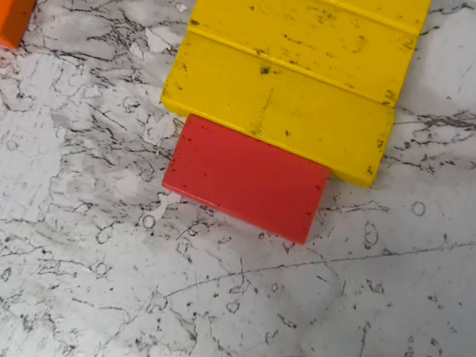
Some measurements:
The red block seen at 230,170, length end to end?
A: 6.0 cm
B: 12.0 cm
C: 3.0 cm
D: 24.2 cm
A
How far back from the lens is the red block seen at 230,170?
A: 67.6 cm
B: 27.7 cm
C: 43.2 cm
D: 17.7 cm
D
